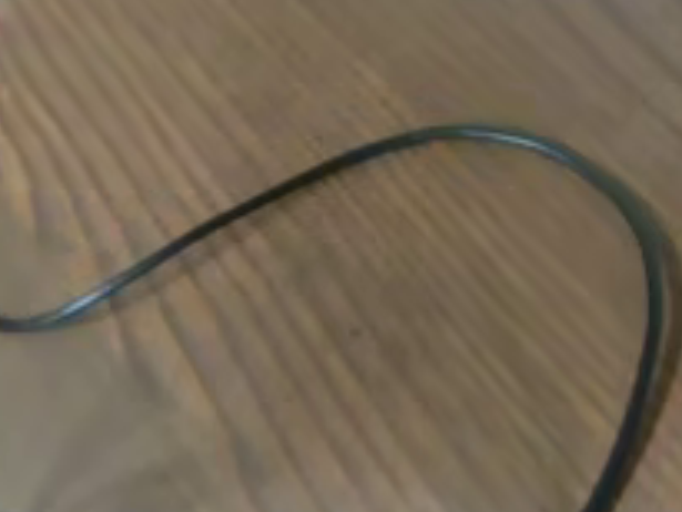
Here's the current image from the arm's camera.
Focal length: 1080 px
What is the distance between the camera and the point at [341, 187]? 0.400 meters or so.
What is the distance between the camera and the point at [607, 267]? 0.361 meters or so.
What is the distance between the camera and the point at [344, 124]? 0.411 meters or so.
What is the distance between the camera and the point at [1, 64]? 0.475 meters or so.
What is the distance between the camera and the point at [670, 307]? 0.349 meters or so.
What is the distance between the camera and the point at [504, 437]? 0.346 meters or so.
